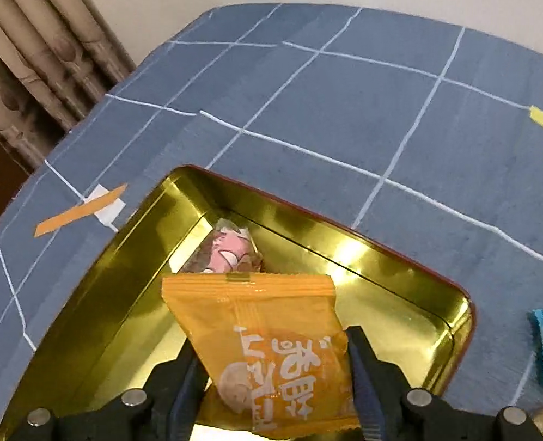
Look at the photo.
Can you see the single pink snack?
Yes.

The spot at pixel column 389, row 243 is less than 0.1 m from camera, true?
No.

